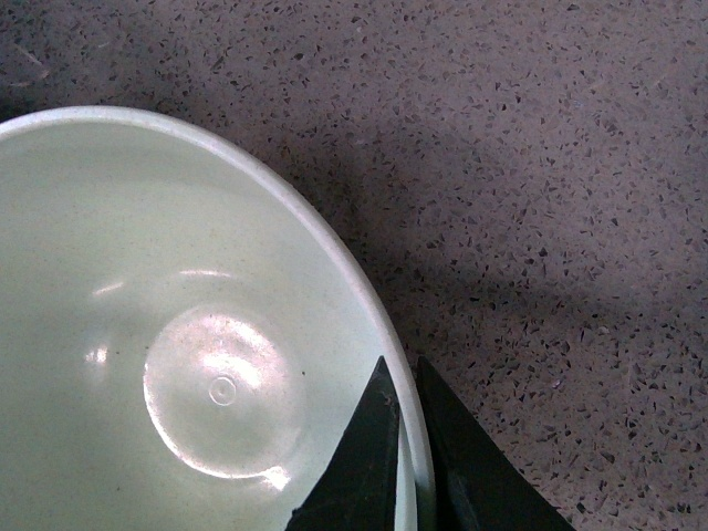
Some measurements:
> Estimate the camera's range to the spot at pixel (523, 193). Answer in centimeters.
I'd estimate 15 cm.
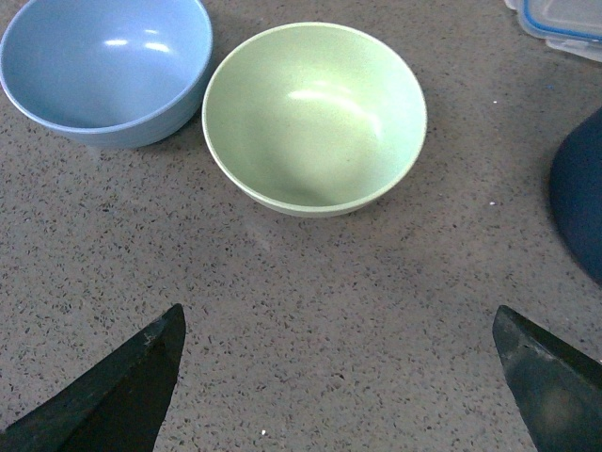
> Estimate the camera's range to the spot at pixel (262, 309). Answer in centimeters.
I'd estimate 24 cm.
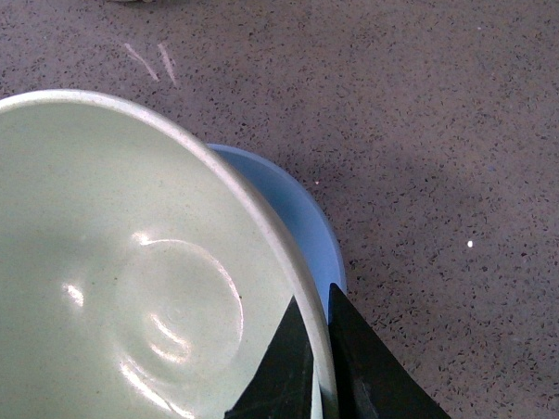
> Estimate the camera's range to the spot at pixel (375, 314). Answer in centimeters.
I'd estimate 21 cm.
